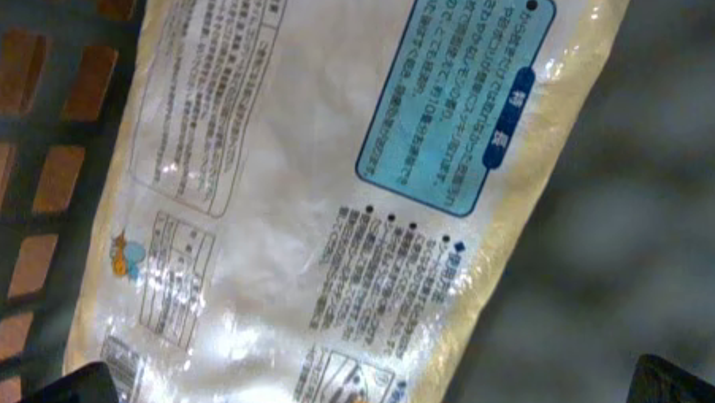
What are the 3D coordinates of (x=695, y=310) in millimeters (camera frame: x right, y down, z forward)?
(90, 29, 132)

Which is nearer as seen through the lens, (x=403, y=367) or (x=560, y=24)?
(x=560, y=24)

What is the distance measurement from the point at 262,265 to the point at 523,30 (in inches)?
3.61

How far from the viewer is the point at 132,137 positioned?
0.154 m

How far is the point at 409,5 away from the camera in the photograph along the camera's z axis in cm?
12.5

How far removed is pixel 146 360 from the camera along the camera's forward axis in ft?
0.539

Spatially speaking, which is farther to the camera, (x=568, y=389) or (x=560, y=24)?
(x=568, y=389)

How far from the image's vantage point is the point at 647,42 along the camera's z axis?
0.129 m

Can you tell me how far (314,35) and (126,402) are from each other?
133 millimetres

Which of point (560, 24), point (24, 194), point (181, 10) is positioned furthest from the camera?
point (24, 194)

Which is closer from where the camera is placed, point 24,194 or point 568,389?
point 568,389

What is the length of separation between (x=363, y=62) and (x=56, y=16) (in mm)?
94

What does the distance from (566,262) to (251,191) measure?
90mm

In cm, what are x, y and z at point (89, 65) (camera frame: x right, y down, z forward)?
(-8.6, -4.4, 16.8)

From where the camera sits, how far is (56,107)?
16.7cm

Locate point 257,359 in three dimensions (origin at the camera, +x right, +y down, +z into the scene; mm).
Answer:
(-29, 47, 153)

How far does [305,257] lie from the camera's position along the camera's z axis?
142 mm

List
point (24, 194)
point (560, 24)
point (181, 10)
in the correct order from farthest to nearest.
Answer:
point (24, 194), point (181, 10), point (560, 24)

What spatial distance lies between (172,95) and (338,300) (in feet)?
0.240

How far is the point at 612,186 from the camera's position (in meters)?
0.136

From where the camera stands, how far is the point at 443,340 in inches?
5.63

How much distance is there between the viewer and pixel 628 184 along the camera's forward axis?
13.4 centimetres
